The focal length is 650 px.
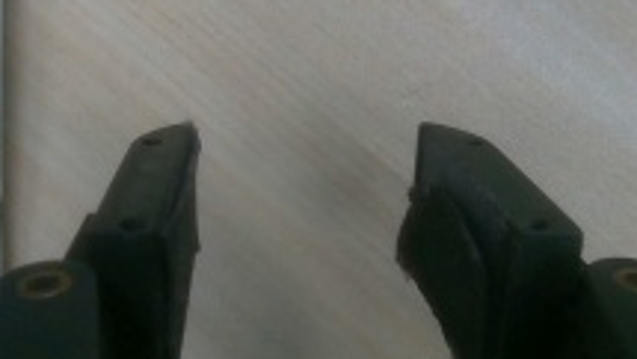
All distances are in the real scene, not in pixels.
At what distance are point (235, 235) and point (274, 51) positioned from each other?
0.131ft

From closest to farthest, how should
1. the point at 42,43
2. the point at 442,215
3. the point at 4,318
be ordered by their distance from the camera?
1. the point at 4,318
2. the point at 442,215
3. the point at 42,43

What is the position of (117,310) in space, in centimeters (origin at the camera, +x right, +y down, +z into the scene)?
(-2.3, 1.5, 7.2)

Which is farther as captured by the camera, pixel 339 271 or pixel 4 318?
pixel 339 271

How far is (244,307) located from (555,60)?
0.269 ft

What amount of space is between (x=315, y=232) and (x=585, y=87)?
62 millimetres

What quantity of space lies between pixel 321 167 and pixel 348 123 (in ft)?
0.036

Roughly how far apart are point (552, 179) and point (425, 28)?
40 millimetres

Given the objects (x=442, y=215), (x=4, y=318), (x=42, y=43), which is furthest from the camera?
(x=42, y=43)

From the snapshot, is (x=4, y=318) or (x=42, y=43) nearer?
(x=4, y=318)

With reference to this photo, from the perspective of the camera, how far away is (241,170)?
5.37 inches

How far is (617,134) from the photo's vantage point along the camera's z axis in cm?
13.7

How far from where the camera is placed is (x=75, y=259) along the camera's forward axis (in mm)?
71

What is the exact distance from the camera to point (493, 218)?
0.078 meters

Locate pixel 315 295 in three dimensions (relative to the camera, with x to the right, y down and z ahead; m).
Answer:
(-0.001, 0.024, 0.139)

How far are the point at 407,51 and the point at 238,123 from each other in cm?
3.8

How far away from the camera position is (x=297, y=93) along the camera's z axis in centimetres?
13.5

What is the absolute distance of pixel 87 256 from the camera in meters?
0.070

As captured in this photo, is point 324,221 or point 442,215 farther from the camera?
point 324,221

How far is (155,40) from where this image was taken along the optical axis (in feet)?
0.437

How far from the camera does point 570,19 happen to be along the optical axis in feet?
0.441

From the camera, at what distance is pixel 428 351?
0.141 metres

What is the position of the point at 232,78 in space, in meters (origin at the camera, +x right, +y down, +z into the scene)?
(-0.018, -0.021, 0.135)
